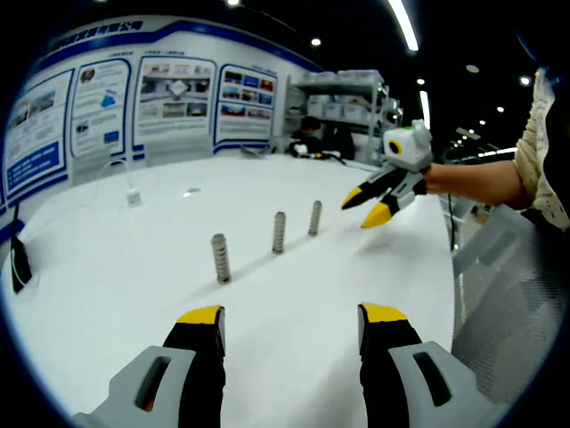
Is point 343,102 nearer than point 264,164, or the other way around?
point 264,164

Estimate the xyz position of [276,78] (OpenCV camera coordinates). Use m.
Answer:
(-0.162, -2.104, 2.285)

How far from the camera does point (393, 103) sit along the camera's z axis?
2557 mm

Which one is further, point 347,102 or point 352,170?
point 347,102

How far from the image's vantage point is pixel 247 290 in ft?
0.619

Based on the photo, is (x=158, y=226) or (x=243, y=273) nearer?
(x=243, y=273)

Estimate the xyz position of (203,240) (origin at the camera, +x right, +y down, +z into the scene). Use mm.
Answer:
(-126, 32, 263)

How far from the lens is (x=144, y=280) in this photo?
0.549ft

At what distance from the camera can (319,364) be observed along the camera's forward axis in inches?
4.61

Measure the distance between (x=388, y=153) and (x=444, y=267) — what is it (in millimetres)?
225

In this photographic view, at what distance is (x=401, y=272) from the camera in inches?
9.08

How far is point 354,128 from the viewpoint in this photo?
97.47 inches

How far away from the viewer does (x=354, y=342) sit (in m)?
0.136

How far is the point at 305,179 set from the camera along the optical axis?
27.04 inches

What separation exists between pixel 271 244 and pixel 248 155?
89.2 cm

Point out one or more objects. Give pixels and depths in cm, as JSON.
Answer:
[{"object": "wall posters", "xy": [169, 94], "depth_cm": 139.1}]

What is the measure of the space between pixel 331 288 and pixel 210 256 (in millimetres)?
157

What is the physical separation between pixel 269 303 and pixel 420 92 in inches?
208.01
